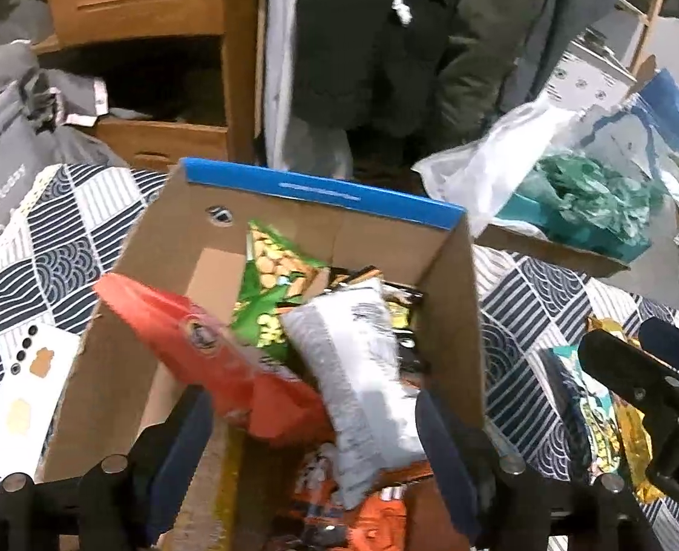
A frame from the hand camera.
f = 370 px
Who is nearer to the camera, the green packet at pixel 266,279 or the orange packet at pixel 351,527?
The orange packet.
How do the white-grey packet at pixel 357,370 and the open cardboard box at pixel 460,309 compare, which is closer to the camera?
The white-grey packet.
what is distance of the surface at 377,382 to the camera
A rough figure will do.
Around 7 inches.
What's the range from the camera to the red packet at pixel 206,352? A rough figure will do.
Around 7 inches.
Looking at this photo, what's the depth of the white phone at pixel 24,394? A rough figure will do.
Around 9 inches.
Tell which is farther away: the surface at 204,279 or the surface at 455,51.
The surface at 455,51.
